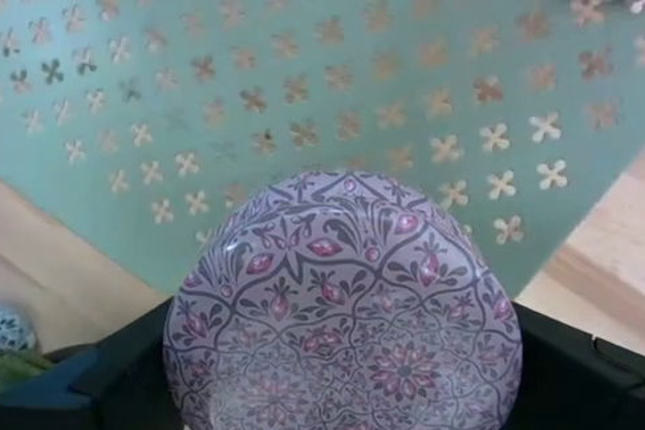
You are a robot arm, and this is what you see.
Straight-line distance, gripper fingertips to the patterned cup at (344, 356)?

3.5 centimeters

